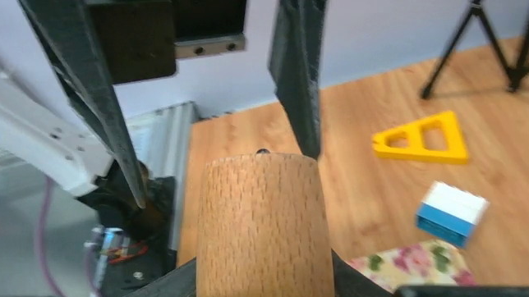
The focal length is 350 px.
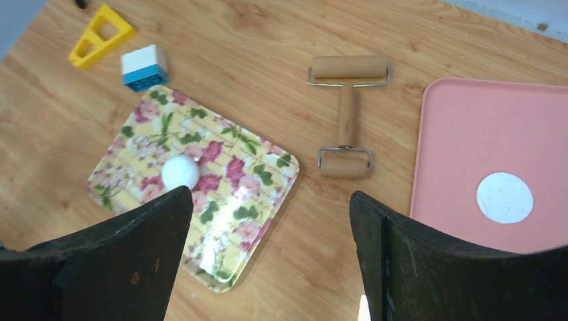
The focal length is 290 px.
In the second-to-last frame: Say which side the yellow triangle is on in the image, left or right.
Right.

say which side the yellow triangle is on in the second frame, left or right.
Left.

